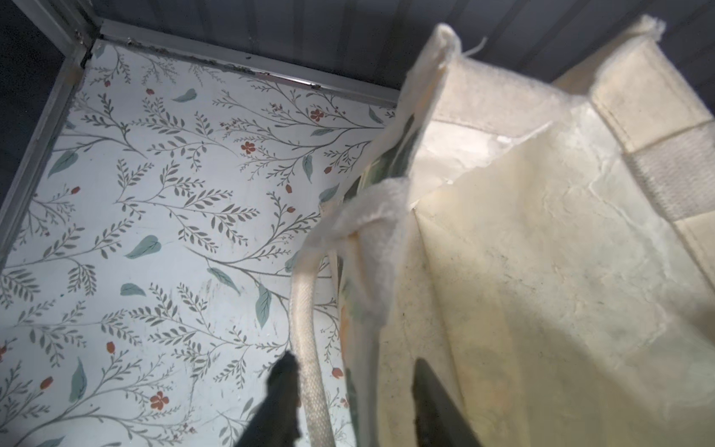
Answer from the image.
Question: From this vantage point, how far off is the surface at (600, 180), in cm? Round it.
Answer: 15 centimeters.

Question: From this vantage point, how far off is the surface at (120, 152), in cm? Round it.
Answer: 30 centimeters.

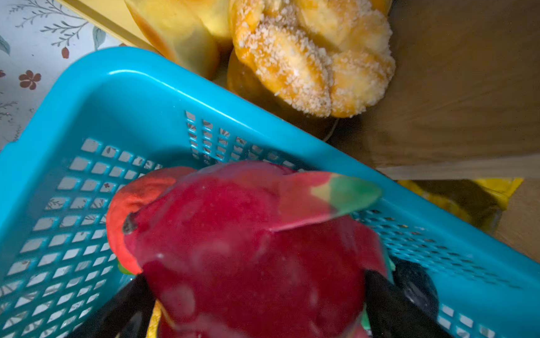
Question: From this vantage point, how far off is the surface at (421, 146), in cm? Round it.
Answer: 10 centimeters.

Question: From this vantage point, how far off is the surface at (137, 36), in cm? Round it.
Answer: 19 centimeters.

